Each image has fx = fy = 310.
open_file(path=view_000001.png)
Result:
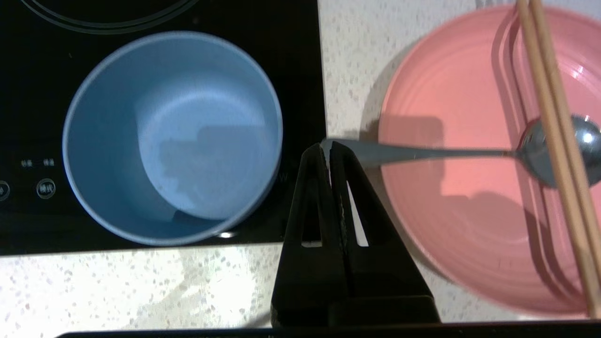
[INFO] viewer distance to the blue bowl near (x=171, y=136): 220 mm
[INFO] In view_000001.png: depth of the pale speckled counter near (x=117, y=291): 216 mm
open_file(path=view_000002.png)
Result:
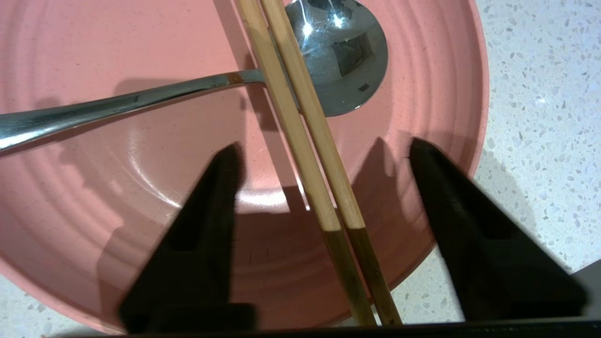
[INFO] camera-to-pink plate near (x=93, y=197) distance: 123 mm
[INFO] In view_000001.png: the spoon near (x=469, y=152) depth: 213 mm
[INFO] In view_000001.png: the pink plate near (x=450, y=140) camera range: 215 mm
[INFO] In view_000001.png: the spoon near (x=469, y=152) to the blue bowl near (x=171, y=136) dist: 210 mm
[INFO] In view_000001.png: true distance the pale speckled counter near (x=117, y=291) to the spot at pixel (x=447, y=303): 225 mm
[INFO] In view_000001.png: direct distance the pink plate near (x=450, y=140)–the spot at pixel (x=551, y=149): 58 mm
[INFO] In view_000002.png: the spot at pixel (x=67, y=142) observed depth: 123 mm
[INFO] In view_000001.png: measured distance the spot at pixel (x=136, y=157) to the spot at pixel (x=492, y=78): 261 mm
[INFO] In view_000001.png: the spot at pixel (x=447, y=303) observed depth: 202 mm
